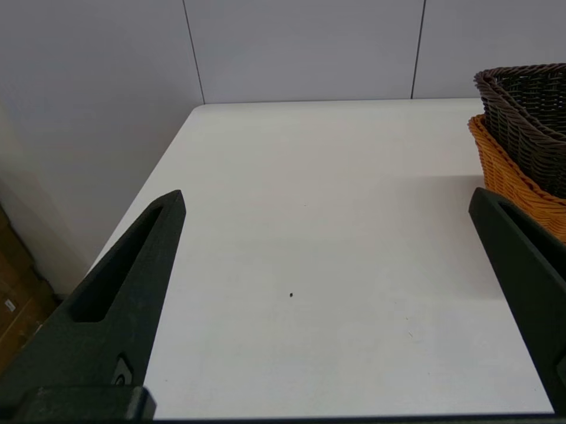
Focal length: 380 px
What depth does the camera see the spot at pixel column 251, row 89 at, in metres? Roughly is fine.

Approximately 0.74 m.

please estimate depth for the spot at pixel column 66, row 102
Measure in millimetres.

It's 811 mm away.

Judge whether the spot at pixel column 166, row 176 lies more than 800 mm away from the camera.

no

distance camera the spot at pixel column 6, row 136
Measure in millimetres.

942 mm from the camera.

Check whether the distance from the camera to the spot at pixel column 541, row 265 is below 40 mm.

no

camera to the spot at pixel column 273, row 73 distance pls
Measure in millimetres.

The camera is 716 mm from the spot at pixel column 273, row 73.

